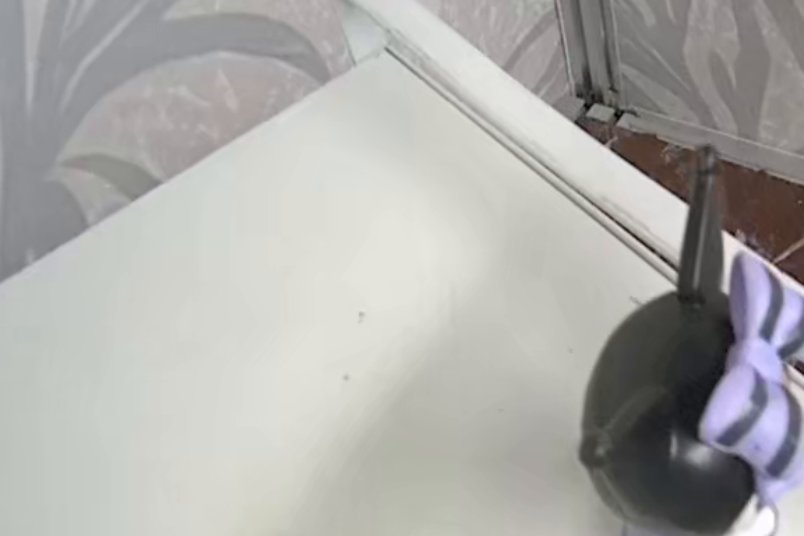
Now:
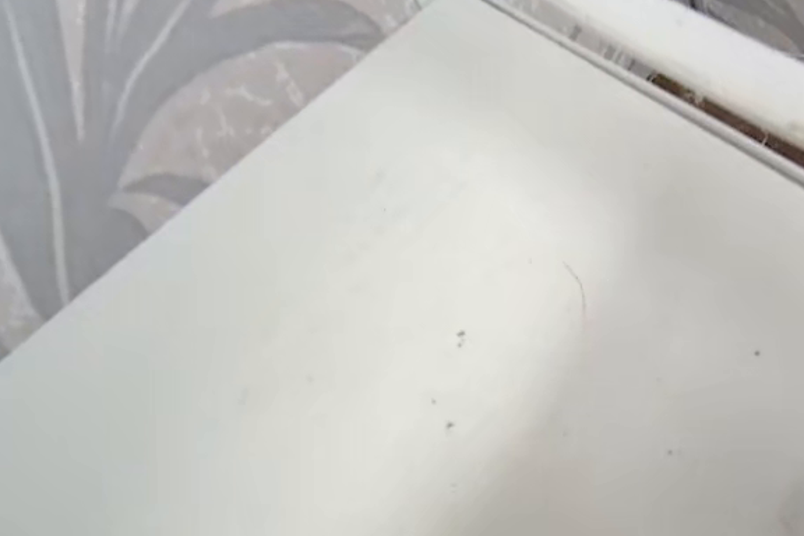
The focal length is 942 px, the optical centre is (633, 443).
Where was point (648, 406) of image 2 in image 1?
[490, 379]
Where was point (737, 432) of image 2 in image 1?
[548, 402]
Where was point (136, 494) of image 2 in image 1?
[95, 406]
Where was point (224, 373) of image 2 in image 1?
[173, 324]
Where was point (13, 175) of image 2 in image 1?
out of view
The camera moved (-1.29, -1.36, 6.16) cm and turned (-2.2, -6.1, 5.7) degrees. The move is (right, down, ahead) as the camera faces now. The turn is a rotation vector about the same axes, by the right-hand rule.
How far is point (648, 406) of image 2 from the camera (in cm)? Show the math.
Same point in image 1: (490, 379)
Lens distortion: small
Without the rotation = (490, 379) rotated by (2.2, 6.1, -5.7) degrees = (584, 353)
Shift in x = 584 - 648 = -64 px
Pixels from centre = 584 - 633 = -49 px
Depth = (focal length * move right - pixels from centre * move ahead) / shift = (942 * (-1.29) - (-49) * 6.16) / (-64) = (-1215.18 - (-301.84)) / (-64) = -913.34 / (-64) = 14.3 cm
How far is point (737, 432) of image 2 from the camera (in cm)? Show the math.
Same point in image 1: (548, 402)
Lens distortion: small
Without the rotation = (548, 402) rotated by (2.2, 6.1, -5.7) degrees = (643, 370)
Shift in x = 643 - 737 = -94 px
Pixels from centre = 643 - 633 = 10 px
Depth = (focal length * move right - pixels from centre * move ahead) / shift = (942 * (-1.29) - 10 * 6.16) / (-94) = (-1215.18 - 61.6) / (-94) = -1276.78 / (-94) = 13.6 cm
